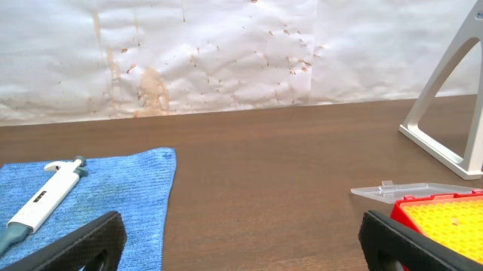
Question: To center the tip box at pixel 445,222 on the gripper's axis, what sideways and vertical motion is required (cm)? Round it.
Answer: 20 cm to the right, 11 cm down

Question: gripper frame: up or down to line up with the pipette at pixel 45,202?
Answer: Down

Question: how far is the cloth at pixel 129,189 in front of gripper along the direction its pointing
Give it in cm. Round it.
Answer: 21 cm

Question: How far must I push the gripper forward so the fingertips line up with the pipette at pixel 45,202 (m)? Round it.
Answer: 0.16 m

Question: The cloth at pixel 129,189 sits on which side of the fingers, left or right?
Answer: Left

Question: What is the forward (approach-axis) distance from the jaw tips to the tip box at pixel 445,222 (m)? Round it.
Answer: 0.12 m

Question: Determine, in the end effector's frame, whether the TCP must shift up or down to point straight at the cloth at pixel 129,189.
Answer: Down

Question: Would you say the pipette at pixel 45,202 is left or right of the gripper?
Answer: Left

